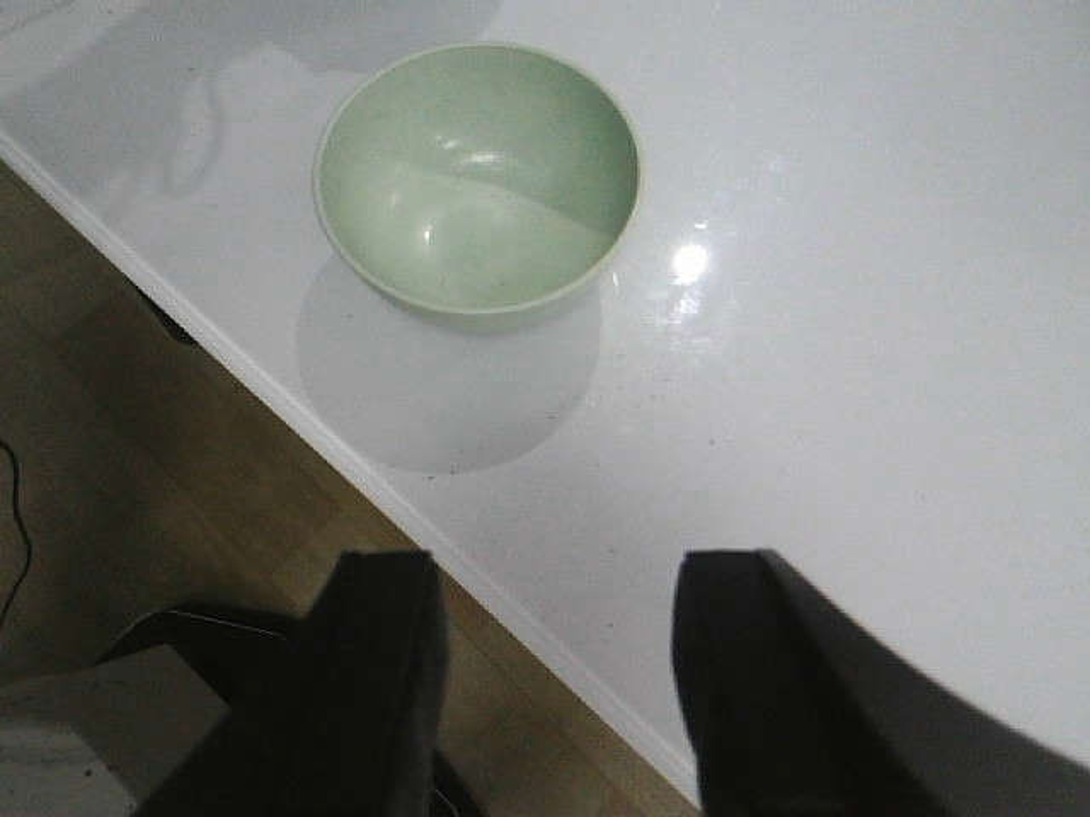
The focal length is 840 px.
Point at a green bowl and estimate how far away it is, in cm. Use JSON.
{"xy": [479, 165], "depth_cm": 41.5}
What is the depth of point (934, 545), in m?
0.357
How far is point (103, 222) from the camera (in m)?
0.409
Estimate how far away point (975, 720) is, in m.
0.073
